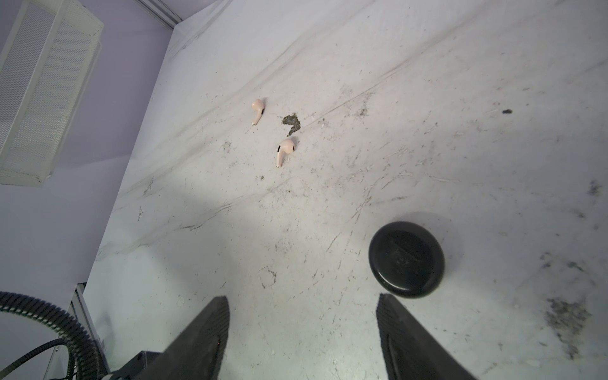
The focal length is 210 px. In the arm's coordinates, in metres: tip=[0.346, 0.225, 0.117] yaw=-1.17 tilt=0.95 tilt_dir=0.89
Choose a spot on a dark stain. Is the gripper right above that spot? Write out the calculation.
Dark stain: at (290, 120)
Where the gripper would land: (368, 289)
Gap right in the image ≈ -0.077 m
Gap up in the image ≈ 0.175 m
Image right, in the arm's axes = (cos(yaw), sin(yaw)) = (cos(-1.17), sin(-1.17)) = (0.390, -0.921)
Image up, in the arm's axes = (-sin(yaw), cos(yaw)) = (0.921, 0.390)
Move = gap right × image right + gap up × image up = -0.077 × (0.390, -0.921) + 0.175 × (0.921, 0.390) = (0.131, 0.139) m
Target = tip + move = (0.346, 0.225) + (0.131, 0.139) = (0.477, 0.364) m
Distance to move = √(0.131² + 0.139²) = 0.191 m
Lined up (within 0.02 m)? 0.191 ≥ 0.02, so no
